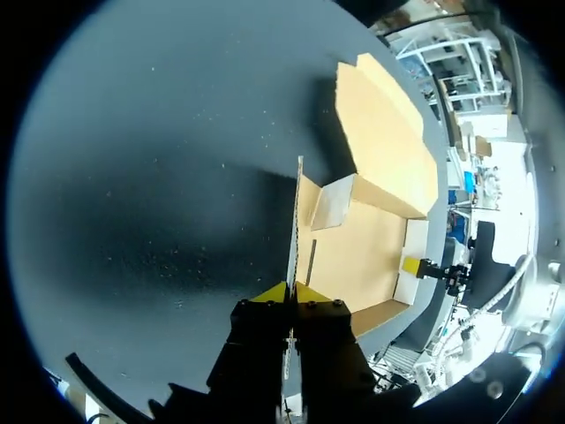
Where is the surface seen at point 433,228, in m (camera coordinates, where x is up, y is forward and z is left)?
(-0.026, 0.384, -0.377)

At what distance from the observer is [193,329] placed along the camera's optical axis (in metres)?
0.110

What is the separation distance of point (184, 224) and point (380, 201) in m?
0.190

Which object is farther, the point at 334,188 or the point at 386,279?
the point at 386,279

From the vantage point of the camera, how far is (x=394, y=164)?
0.166 meters

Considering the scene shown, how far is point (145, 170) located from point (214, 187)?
0.051 metres

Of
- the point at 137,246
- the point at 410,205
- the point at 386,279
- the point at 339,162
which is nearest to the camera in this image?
the point at 137,246

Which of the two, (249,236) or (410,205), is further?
(410,205)

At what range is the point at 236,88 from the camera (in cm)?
11.4

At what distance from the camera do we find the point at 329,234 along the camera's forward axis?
0.171m

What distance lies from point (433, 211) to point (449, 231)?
133.74 inches

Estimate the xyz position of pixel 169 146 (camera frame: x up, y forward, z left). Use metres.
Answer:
(0.048, 0.096, 0.079)

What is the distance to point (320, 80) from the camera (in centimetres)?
15.7

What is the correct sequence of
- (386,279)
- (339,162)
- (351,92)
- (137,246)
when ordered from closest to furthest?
(137,246) < (351,92) < (339,162) < (386,279)

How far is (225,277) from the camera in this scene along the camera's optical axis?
0.123 m

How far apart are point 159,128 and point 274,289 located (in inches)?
5.03

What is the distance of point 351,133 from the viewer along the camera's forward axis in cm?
12.8

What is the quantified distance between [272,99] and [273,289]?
5.65 inches

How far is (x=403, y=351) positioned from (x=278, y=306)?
1997 mm

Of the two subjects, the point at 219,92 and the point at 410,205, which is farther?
the point at 410,205

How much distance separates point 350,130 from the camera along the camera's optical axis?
0.417 ft

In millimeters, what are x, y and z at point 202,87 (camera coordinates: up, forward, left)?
(97, 101, 65)

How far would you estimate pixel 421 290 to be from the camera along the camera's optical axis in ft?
1.232
